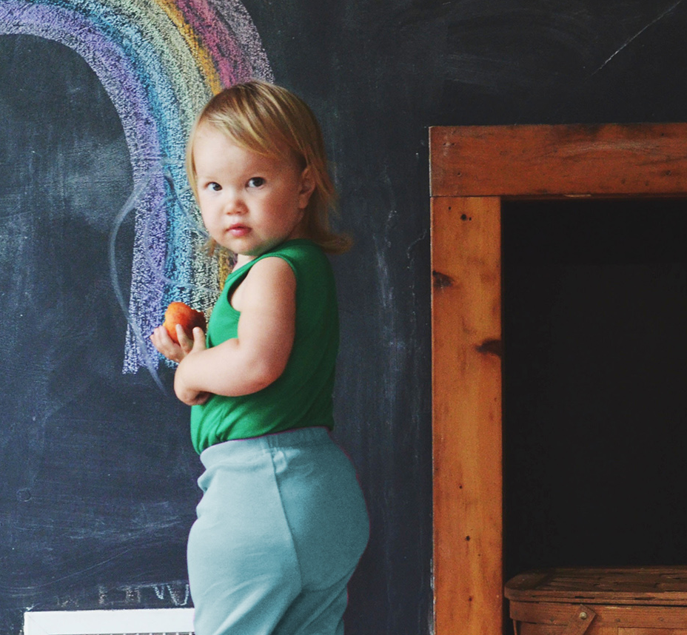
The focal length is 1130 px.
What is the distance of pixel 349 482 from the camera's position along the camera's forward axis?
192cm

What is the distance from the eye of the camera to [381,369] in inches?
90.1

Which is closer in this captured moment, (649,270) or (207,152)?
(207,152)

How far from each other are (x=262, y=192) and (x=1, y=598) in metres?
1.02

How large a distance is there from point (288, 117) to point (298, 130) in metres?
0.03

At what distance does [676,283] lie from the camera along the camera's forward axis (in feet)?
8.81

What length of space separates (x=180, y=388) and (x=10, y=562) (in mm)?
629

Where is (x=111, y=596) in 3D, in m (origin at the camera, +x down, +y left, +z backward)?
(0.56, 0.47, -2.24)

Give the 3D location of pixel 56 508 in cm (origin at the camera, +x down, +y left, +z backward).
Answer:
(38, 58, -223)

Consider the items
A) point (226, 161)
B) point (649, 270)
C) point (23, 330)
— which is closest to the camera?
point (226, 161)

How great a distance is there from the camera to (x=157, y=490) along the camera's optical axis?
7.39 ft

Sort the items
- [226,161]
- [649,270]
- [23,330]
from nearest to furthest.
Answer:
[226,161] → [23,330] → [649,270]

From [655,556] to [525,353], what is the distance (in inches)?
22.1

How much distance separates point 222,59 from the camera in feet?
7.39

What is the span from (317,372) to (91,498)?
0.64 meters

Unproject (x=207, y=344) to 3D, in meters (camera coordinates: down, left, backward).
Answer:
(0.05, 0.23, -1.92)

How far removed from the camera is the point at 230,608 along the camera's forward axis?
1.84 metres

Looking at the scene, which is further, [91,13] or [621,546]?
[621,546]

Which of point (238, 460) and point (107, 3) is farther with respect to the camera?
point (107, 3)

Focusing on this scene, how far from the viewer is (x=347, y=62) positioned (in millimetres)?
2272

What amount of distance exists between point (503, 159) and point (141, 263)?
2.46ft

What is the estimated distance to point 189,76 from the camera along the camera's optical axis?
225 centimetres

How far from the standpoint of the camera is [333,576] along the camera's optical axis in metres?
1.88
